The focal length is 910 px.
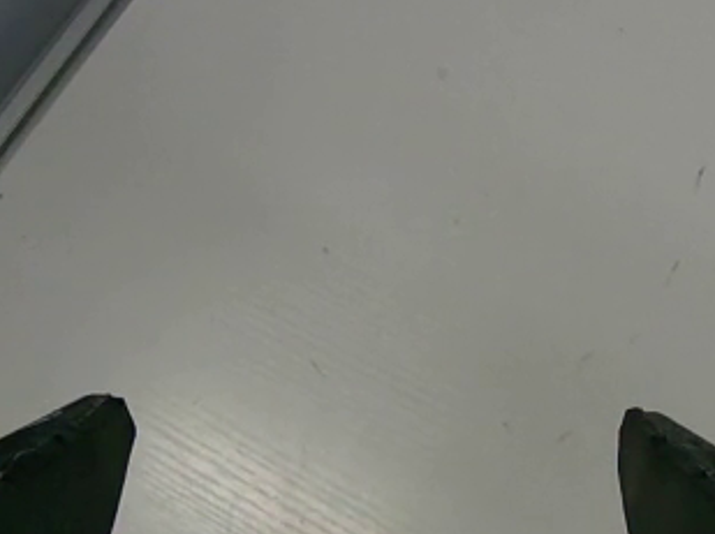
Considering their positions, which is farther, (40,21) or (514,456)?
(40,21)

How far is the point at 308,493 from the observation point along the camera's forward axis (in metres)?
0.39

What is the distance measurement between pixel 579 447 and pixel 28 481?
328mm

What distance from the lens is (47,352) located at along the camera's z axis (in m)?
0.40

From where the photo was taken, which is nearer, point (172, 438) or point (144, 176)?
point (172, 438)

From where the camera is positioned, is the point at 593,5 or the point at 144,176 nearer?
the point at 144,176

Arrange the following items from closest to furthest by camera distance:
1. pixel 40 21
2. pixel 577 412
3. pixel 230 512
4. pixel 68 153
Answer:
pixel 230 512
pixel 577 412
pixel 68 153
pixel 40 21

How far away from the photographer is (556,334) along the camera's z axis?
424 mm

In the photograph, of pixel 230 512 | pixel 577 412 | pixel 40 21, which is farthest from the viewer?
pixel 40 21

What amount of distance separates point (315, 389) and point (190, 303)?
0.07 metres

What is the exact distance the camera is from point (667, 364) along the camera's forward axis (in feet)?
1.39

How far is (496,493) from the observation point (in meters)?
0.40

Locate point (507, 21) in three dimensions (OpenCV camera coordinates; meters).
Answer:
(0.080, -0.129, 0.483)

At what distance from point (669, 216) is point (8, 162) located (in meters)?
0.32

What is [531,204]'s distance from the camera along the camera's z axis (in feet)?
1.47

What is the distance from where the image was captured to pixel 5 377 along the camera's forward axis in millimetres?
398

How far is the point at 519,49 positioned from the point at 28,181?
25.2cm

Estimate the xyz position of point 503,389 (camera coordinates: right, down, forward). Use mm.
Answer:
(67, 56, 412)

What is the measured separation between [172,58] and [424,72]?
126 millimetres

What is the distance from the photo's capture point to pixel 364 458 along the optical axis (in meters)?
0.40

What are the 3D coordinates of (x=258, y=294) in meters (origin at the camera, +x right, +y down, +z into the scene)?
(-0.045, 0.013, 0.420)

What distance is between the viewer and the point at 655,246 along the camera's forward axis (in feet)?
1.46

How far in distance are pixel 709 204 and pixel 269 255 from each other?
222 mm
